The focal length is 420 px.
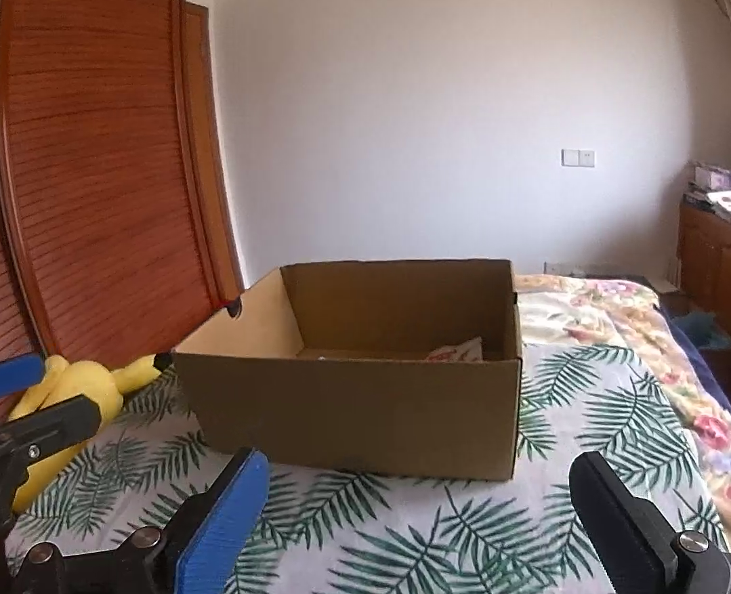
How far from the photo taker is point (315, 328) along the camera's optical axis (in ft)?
1.89

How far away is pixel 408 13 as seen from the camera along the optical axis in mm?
1765

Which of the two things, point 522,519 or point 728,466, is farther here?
point 728,466

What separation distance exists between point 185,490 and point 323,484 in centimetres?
14.3

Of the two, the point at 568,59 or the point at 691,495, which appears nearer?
the point at 691,495

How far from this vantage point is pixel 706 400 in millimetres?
677

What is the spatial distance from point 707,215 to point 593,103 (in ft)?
2.54

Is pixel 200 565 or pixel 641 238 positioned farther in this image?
pixel 641 238

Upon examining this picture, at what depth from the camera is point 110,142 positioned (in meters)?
0.95

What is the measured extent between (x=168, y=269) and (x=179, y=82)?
630 millimetres

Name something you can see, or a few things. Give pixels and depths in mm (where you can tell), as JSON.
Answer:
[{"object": "wooden wardrobe", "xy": [58, 173]}, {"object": "red-and-white snack packet", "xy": [454, 352]}, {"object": "yellow plush toy", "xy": [72, 393]}, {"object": "open cardboard box", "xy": [356, 410], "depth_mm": 318}]

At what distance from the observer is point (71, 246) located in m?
0.85

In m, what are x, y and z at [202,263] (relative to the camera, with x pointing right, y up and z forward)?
(-0.571, 0.124, 1.384)

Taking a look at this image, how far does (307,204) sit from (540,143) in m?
1.29

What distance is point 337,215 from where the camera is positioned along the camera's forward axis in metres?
2.29

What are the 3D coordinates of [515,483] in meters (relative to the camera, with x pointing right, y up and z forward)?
(0.124, -0.156, 0.308)

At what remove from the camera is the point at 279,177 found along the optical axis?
2.29 m

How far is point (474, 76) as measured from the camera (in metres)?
1.81
